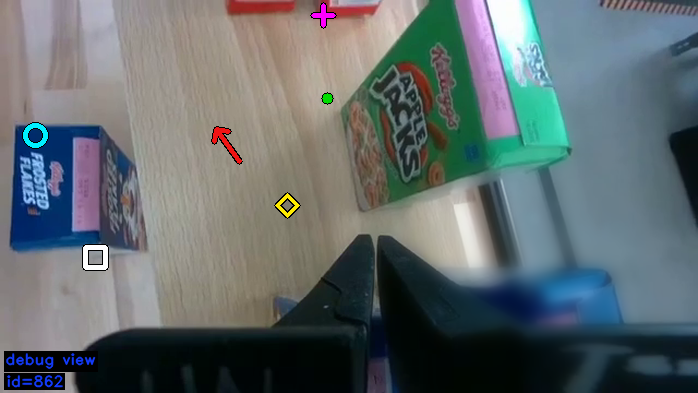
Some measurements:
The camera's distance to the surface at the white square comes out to 300 millimetres.
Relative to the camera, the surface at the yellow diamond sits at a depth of 216 millimetres.
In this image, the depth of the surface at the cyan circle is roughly 200 millimetres.
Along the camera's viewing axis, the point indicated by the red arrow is 211 millimetres out.
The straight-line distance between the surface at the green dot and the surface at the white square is 239 millimetres.
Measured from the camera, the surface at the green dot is 238 millimetres away.
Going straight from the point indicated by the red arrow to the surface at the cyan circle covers 99 millimetres.
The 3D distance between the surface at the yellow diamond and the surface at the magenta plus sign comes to 134 millimetres.
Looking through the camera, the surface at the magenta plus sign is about 246 millimetres away.
